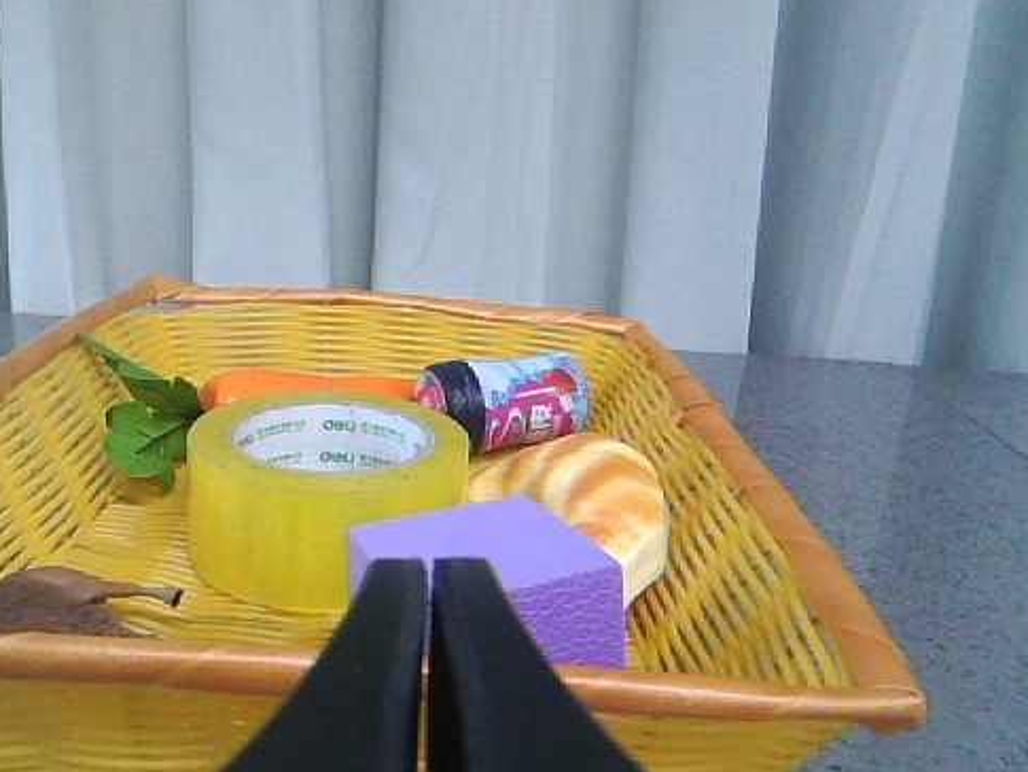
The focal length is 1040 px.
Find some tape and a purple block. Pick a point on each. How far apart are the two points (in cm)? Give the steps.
Tape: at (287, 529), depth ≈ 35.8 cm
Purple block: at (564, 586), depth ≈ 26.4 cm
Difference in the image plane ≈ 8.3 cm
Depth difference = 35.8 - 26.4 = 9.4 cm
Total distance = sqrt(difference in the image plane^2 + depth difference^2) = sqrt(8.3^2 + 9.4^2) = 12.5 cm
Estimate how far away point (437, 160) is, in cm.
71.1
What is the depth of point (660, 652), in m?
0.34
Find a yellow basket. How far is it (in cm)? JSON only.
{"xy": [761, 654], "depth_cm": 28.4}
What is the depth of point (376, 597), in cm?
10.0
